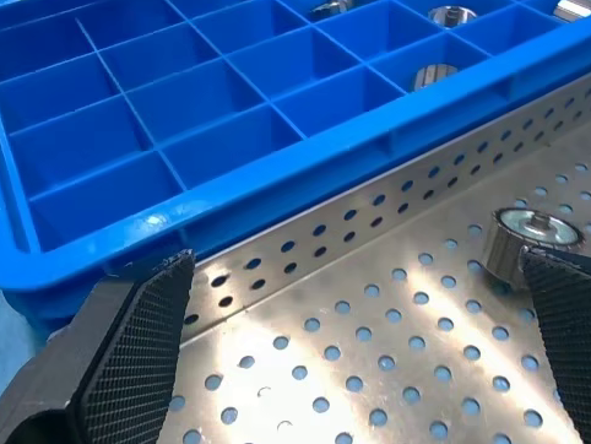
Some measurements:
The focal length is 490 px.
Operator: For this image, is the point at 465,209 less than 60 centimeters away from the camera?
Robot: yes
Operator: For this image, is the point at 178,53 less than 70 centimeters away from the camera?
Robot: yes
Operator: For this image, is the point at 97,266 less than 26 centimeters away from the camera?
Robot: yes
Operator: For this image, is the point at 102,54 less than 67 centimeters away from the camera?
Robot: yes
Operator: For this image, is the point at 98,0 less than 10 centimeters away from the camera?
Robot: no
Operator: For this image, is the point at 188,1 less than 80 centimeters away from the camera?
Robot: yes
